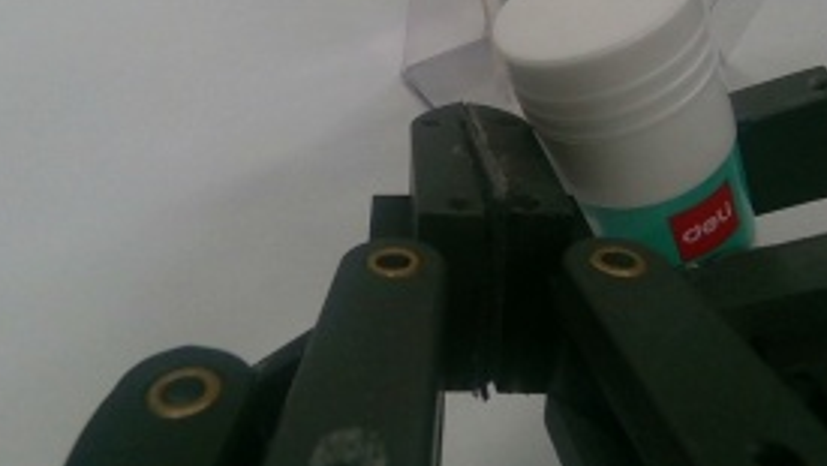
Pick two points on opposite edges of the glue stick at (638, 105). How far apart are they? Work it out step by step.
Real size: about 2.4 cm
Edge pixels: (537, 133), (723, 83)
Apparent size = sqrt((723 - 537)^2 + (133 - 83)^2) = 193 px
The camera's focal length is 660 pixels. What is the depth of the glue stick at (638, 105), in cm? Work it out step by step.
Depth = focal length * real size / apparent size = 660 * 2.4 / 193 = 8.2 cm
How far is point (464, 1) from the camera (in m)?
0.205
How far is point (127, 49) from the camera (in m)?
0.242
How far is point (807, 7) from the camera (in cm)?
31.0
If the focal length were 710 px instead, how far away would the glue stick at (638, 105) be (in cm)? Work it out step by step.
Depth = focal length * real size / apparent size = 710 * 2.4 / 193 = 8.8 cm
